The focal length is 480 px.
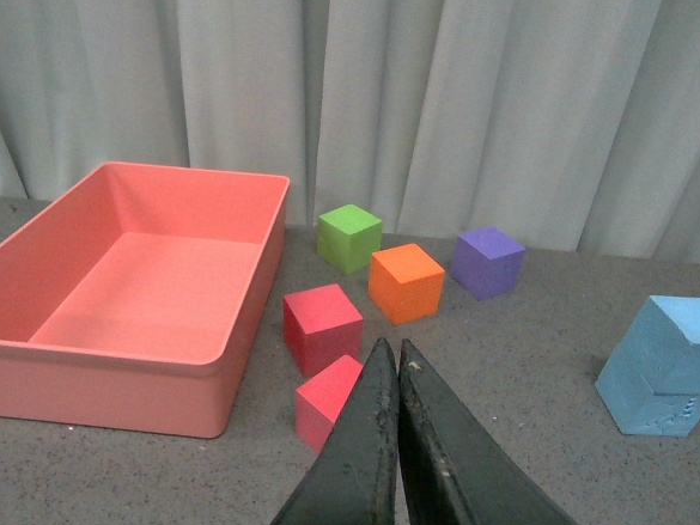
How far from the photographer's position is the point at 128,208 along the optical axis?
0.64 m

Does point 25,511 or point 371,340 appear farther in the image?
point 371,340

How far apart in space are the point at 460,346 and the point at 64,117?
0.63m

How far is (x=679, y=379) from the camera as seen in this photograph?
1.250 feet

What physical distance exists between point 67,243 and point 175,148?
0.22 metres

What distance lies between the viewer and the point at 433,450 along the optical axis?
2.72 inches

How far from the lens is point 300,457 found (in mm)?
385

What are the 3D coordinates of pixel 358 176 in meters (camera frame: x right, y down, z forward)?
(0.012, -0.120, 0.669)

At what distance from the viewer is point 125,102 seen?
628 millimetres

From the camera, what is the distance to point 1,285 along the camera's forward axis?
1.412 feet

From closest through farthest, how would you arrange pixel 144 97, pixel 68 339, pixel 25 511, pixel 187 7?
pixel 25 511 < pixel 68 339 < pixel 187 7 < pixel 144 97

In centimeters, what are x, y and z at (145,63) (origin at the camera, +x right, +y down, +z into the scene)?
(-26.4, -25.6, 61.1)

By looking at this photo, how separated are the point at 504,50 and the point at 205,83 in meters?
0.38

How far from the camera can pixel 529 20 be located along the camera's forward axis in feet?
1.82

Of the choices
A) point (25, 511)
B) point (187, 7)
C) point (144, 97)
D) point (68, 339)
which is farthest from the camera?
point (144, 97)

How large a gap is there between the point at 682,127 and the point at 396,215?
0.38 meters

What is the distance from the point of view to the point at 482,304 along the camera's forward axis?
1.913 feet

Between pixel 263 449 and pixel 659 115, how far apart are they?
0.61 m

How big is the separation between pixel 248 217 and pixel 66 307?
23.9cm

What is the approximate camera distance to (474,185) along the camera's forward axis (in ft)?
2.18

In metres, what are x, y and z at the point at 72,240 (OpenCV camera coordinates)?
(-0.317, -0.025, 0.538)

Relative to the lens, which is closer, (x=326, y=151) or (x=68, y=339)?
(x=68, y=339)
